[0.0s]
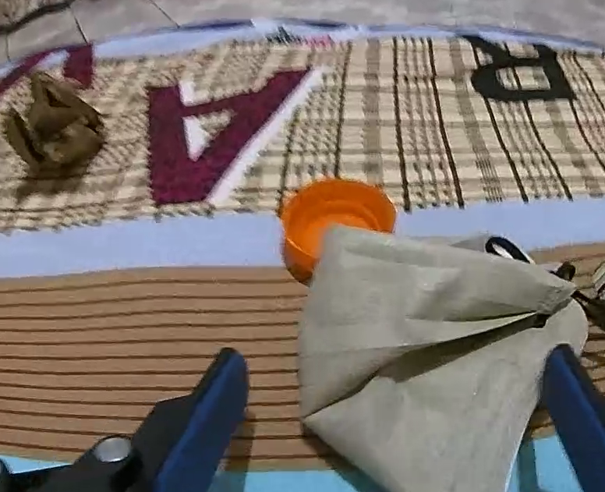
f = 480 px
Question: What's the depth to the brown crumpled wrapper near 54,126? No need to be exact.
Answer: 199 mm

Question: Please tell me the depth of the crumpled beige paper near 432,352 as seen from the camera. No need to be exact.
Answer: 122 mm

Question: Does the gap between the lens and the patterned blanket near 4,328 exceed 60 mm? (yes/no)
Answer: yes

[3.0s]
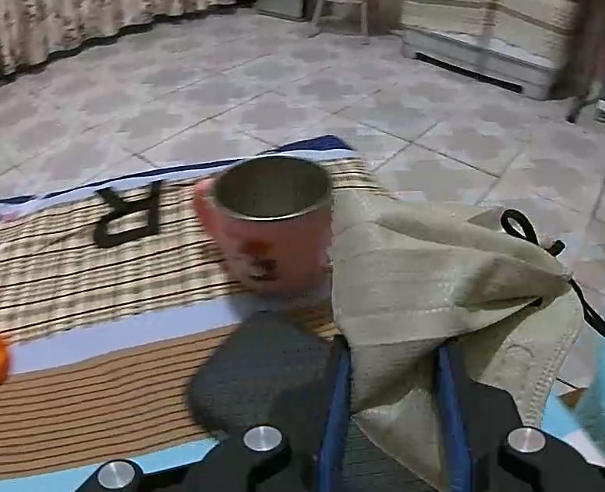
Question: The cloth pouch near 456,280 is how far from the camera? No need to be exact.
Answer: 113 mm

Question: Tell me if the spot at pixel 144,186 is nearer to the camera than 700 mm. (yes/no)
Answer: yes

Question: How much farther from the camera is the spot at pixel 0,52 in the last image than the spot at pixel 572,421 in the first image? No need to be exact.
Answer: 1735 mm

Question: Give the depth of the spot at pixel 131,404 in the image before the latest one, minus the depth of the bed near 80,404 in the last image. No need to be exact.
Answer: -110 mm

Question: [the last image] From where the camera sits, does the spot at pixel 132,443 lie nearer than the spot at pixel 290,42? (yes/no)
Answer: yes

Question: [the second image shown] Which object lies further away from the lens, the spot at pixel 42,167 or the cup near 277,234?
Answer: the spot at pixel 42,167

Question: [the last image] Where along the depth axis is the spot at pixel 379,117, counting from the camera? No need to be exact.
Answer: 1591 mm

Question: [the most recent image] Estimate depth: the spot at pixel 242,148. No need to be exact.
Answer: 1408 mm

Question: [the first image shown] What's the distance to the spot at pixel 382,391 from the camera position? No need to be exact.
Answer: 118 mm

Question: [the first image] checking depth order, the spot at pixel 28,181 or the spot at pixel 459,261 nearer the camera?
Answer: the spot at pixel 459,261

